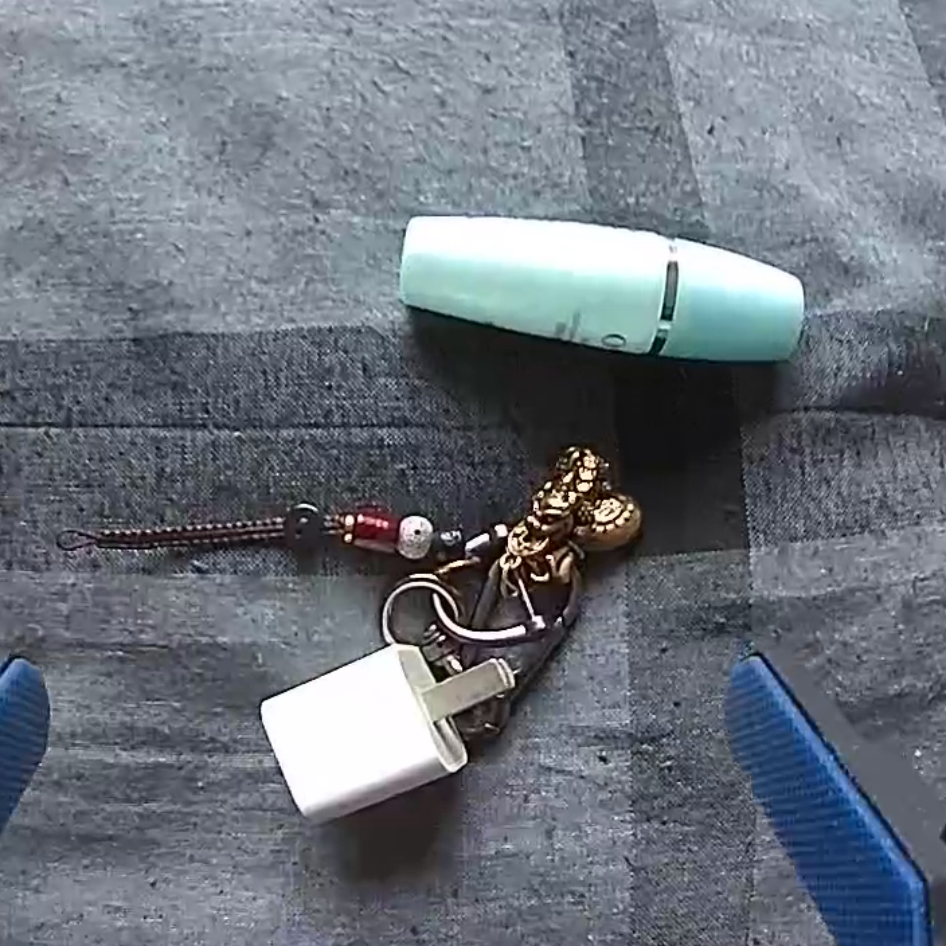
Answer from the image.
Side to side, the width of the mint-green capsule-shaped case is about 2.6 cm.
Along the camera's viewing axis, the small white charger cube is 14.2 cm out.
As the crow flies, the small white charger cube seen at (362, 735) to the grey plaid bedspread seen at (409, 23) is 17.2 cm.
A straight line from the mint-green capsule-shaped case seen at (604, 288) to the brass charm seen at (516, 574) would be 6.1 cm long.
